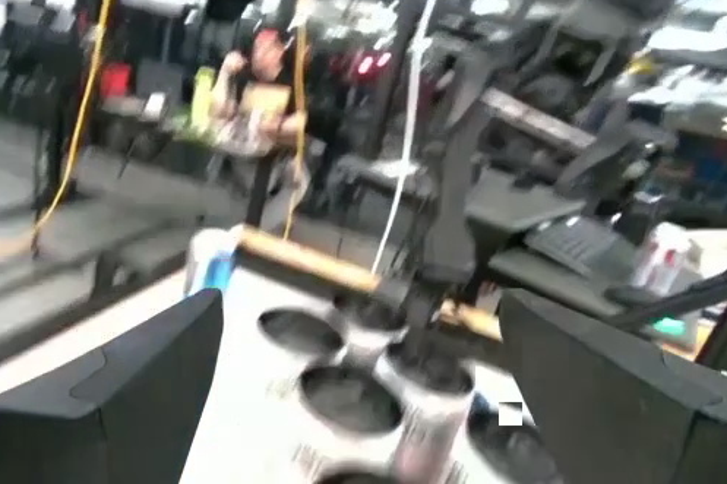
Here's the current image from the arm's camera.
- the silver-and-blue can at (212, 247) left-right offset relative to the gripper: left by 12 centimeters
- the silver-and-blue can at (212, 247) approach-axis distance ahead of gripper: 38 centimeters
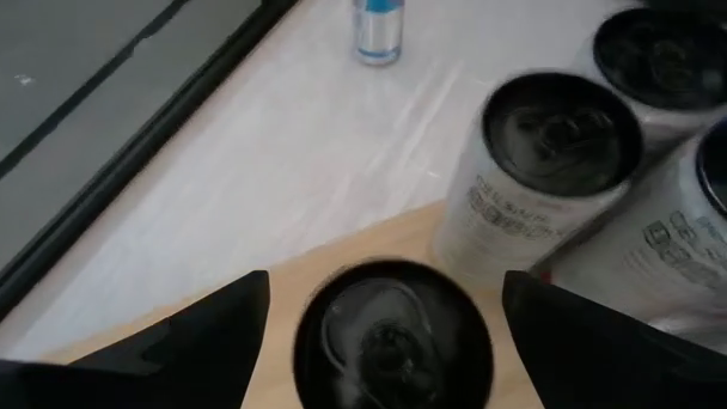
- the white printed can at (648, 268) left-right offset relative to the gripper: right by 11 centimeters
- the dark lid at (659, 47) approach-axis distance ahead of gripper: 6 centimeters
